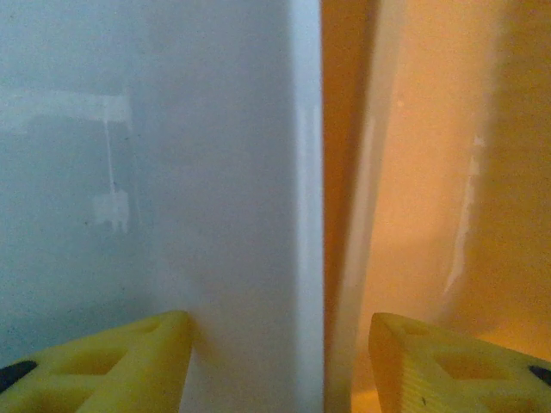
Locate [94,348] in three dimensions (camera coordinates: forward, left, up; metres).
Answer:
(0.070, 0.038, -0.030)

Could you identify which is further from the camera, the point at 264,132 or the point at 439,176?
the point at 439,176

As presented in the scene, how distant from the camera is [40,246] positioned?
8.5cm

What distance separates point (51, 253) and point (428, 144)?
0.519ft

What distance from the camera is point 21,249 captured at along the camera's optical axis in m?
0.083

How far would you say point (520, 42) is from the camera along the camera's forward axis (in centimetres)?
16.7

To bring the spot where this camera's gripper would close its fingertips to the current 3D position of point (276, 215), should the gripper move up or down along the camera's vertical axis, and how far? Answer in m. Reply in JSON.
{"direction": "up", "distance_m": 0.032}

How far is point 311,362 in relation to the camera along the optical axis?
0.065 metres

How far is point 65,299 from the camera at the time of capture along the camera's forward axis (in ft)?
0.294

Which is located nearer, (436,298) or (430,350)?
(430,350)

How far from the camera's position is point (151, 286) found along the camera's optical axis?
99 millimetres

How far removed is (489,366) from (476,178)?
0.471 ft

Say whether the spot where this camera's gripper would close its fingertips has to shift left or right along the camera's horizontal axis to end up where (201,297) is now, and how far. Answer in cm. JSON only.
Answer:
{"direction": "left", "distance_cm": 2.0}

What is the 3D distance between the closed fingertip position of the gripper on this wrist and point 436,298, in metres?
0.125

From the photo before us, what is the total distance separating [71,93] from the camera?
82mm

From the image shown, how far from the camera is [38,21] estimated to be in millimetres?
77

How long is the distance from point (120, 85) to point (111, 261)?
4.8 cm

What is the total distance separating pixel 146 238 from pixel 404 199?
0.116m

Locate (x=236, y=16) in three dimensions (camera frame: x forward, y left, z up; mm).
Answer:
(63, 7, 36)

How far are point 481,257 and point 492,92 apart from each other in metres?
0.089

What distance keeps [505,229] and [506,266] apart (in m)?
0.019

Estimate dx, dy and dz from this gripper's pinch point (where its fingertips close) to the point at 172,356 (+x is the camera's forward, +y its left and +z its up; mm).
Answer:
(-15, 26, -1)

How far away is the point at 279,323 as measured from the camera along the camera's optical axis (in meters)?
0.066

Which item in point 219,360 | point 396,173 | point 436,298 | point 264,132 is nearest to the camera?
point 264,132

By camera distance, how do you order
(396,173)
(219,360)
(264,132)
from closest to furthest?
1. (264,132)
2. (219,360)
3. (396,173)

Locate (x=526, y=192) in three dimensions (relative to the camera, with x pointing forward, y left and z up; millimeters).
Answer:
(166, -126, 7)
